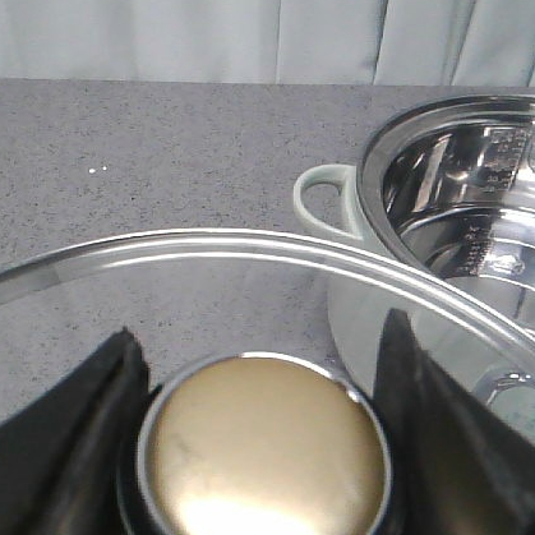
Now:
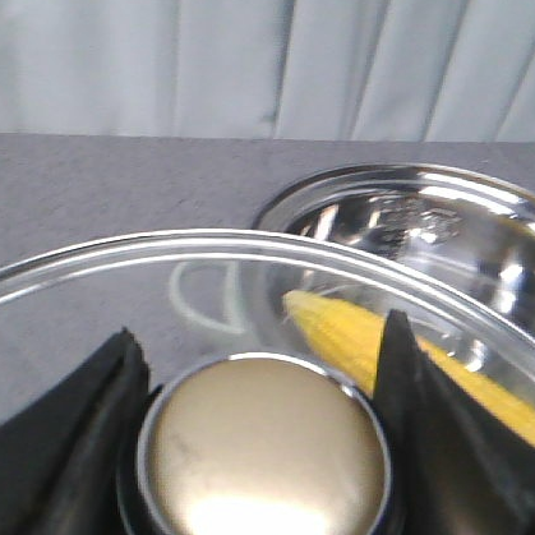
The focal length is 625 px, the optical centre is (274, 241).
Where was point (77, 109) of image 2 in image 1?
[187, 57]
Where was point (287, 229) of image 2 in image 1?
[400, 155]
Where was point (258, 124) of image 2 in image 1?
[359, 70]
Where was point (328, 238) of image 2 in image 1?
[438, 171]
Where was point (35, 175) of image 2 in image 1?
[150, 118]
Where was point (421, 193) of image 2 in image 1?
[534, 124]
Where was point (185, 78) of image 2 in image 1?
[290, 24]
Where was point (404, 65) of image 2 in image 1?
[510, 7]
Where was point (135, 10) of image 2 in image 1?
out of view
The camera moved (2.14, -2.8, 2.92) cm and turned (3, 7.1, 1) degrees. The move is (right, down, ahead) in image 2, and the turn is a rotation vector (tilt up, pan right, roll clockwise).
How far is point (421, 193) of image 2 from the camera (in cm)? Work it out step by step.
Match in image 1: (534, 124)
Lens distortion: small
Without the rotation = (534, 124) rotated by (-3, -7.1, -1) degrees = (444, 158)
Disparity in y = 158 − 193 = -35 px
Pixels from centre = 158 − 241 = -83 px
Depth = (focal length × move down − pixels from centre × move ahead) / disparity = (625 × (-2.8) − (-83) × 2.92) / (-35) = (-1750 − (-242.36)) / (-35) = -1507.64 / (-35) = 43.1 cm
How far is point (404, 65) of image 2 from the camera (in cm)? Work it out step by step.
Match in image 1: (510, 7)
Lens distortion: small
Without the rotation = (510, 7) rotated by (-3, -7.1, -1) degrees = (418, 48)
Disparity in y = 48 − 65 = -17 px
Pixels from centre = 48 − 241 = -193 px
Depth = (focal length × move down − pixels from centre × move ahead) / disparity = (625 × (-2.8) − (-193) × 2.92) / (-17) = (-1750 − (-563.56)) / (-17) = -1186.44 / (-17) = 69.8 cm
